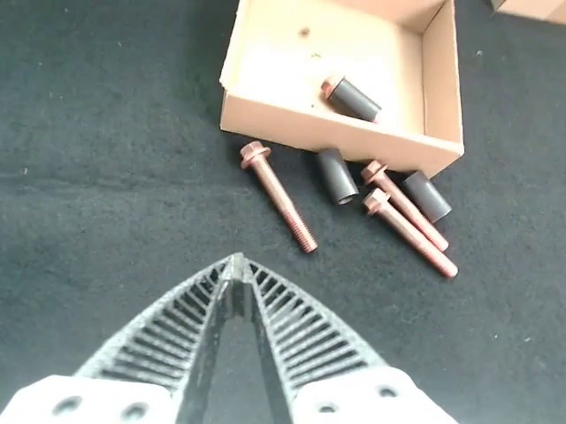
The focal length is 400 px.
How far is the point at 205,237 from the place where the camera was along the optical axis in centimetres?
22.0

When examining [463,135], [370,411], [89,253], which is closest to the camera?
[370,411]

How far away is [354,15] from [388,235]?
0.565 feet

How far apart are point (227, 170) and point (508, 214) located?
0.644ft

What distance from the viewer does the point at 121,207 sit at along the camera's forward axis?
0.704ft

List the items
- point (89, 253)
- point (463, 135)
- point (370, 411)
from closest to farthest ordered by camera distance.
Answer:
point (370, 411) → point (89, 253) → point (463, 135)

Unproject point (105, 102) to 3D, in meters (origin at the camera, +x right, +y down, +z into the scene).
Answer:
(-0.098, -0.060, 0.235)

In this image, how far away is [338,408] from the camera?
0.07 m

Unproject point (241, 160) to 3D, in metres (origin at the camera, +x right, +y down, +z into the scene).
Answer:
(-0.020, -0.028, 0.243)

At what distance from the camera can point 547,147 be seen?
0.32m

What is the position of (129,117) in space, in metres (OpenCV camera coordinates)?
(-0.085, -0.052, 0.235)

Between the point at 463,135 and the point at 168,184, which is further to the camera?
the point at 463,135

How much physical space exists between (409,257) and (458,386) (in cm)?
7.6

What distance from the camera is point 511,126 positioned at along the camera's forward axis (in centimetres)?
31.4

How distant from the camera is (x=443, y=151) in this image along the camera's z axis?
0.23 m

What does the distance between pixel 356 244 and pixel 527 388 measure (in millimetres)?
132

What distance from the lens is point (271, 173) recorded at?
0.23m

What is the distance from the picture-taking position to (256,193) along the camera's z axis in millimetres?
237

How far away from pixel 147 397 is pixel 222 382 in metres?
0.14

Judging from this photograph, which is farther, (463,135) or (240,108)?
(463,135)

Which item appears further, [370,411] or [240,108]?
[240,108]

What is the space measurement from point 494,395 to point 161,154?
0.775ft

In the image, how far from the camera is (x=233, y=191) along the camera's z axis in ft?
0.77
